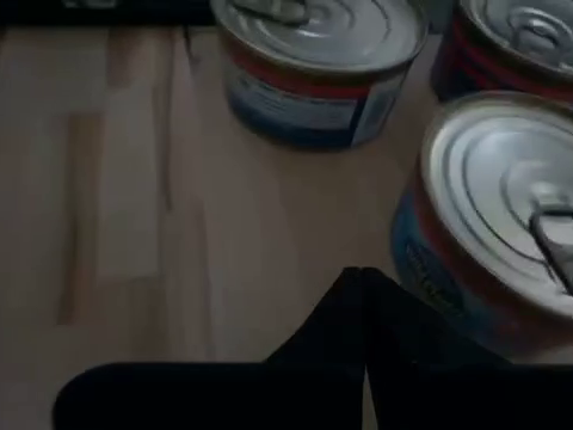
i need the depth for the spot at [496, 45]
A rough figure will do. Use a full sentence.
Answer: In this image, the depth of the spot at [496, 45] is roughly 16 cm.
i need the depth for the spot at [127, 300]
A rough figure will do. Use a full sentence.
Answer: In this image, the depth of the spot at [127, 300] is roughly 28 cm.
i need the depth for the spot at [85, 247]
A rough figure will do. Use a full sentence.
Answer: In this image, the depth of the spot at [85, 247] is roughly 30 cm.
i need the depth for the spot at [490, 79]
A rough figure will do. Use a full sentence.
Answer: In this image, the depth of the spot at [490, 79] is roughly 16 cm.
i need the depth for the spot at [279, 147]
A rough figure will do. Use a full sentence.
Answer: In this image, the depth of the spot at [279, 147] is roughly 17 cm.
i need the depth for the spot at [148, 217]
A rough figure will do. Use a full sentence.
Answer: In this image, the depth of the spot at [148, 217] is roughly 31 cm.
